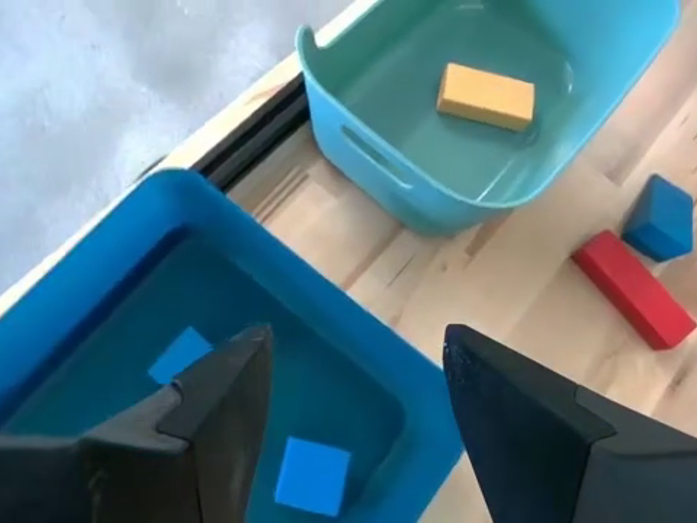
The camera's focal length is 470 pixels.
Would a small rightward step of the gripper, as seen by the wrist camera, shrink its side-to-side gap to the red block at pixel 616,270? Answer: Yes.
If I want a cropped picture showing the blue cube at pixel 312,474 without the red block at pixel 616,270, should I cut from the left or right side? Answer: Right.
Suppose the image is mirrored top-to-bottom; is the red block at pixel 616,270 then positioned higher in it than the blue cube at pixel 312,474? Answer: No.
